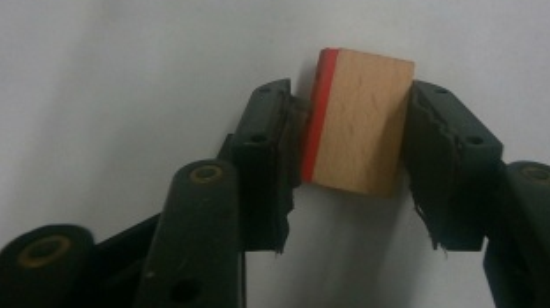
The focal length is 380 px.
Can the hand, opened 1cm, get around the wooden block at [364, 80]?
no
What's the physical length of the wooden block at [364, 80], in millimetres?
approximately 33mm
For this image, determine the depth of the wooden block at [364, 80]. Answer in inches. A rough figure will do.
approximately 4in
